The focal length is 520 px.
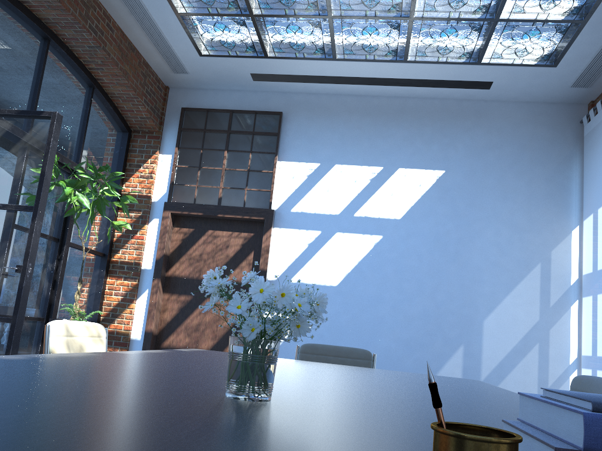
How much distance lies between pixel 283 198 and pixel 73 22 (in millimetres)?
2883

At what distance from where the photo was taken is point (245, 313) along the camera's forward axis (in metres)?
1.12

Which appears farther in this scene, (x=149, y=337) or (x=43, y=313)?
(x=149, y=337)

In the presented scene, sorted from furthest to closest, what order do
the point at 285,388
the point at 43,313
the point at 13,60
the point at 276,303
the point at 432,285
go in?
the point at 432,285 > the point at 43,313 > the point at 13,60 > the point at 285,388 > the point at 276,303

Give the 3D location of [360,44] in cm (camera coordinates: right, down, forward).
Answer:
(62, -189, 554)

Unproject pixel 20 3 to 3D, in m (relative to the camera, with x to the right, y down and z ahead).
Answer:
(-2.46, -1.95, 4.65)

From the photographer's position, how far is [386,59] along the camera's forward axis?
5753 millimetres

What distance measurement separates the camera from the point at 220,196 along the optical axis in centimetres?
648

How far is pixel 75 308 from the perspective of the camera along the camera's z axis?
15.7 ft

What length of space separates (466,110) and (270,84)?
2427mm

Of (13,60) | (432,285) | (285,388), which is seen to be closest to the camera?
(285,388)

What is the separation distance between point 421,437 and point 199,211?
5752 mm

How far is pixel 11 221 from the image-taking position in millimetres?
3918

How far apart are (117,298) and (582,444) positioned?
635 cm

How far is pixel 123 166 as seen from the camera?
6.67 m

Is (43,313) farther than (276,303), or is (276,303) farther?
(43,313)

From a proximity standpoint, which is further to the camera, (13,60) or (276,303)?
(13,60)

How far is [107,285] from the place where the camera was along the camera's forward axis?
6.42 metres

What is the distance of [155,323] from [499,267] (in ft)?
13.5

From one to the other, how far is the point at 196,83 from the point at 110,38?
1444mm

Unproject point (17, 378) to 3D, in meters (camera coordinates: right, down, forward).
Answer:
(-0.62, 0.33, 1.12)

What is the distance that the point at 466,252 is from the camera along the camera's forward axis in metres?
6.02

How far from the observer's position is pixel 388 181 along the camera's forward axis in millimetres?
6324
